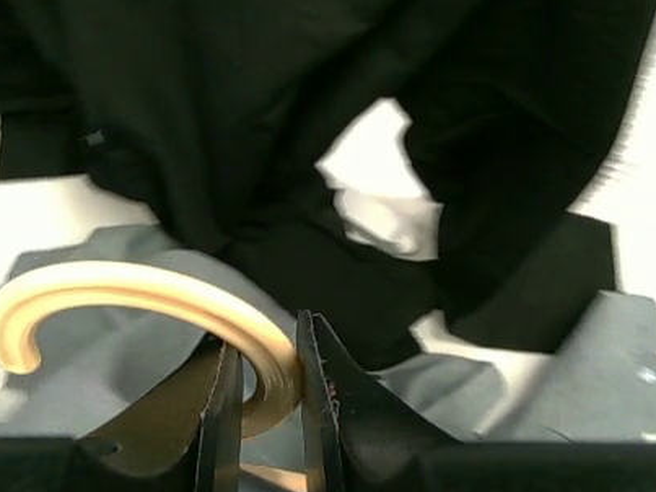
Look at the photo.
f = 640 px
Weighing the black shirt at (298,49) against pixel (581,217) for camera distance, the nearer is the black shirt at (298,49).
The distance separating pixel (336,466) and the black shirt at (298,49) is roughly 27.6 cm.
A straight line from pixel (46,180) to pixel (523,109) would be 40.5 cm long.
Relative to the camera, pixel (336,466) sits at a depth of 6.4 cm.
